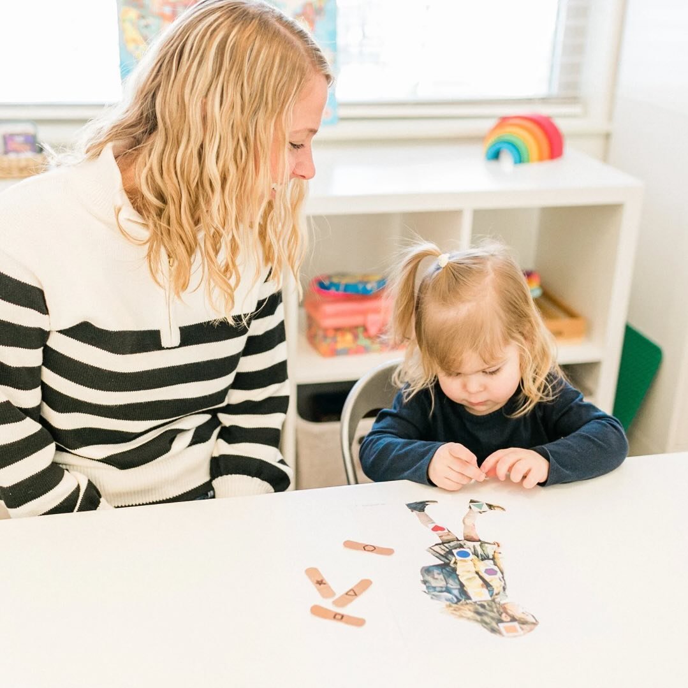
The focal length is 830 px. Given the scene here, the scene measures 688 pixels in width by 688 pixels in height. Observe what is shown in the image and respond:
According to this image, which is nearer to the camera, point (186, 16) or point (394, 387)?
point (186, 16)

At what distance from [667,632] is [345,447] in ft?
1.91

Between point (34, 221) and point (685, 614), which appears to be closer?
point (685, 614)

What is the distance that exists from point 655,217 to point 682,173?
0.14m

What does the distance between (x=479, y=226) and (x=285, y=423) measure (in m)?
0.83

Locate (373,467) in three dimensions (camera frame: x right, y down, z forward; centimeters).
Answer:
(4, 17, 114)

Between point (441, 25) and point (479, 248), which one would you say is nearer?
point (479, 248)

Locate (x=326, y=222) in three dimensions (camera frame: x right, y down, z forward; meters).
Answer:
(-0.04, -0.29, 1.97)

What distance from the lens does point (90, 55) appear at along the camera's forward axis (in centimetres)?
193

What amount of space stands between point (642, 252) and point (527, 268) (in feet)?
1.00

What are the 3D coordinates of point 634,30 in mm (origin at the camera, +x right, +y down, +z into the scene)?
(706, -761, 2018)

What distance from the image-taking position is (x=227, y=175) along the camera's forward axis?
1.00m

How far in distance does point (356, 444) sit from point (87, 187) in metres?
0.92

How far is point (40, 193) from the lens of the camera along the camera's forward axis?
3.36 ft

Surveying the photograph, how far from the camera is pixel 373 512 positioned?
977 mm

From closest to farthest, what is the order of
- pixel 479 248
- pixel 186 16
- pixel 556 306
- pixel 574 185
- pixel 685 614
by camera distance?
1. pixel 685 614
2. pixel 186 16
3. pixel 479 248
4. pixel 574 185
5. pixel 556 306

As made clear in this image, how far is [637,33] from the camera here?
2.01 meters

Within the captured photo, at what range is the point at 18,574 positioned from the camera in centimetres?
86

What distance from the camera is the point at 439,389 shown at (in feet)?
4.15

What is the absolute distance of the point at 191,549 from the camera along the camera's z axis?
904mm

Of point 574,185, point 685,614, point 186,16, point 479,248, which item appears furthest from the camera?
point 574,185

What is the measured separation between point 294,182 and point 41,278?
0.36m

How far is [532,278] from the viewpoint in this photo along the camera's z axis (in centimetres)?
193
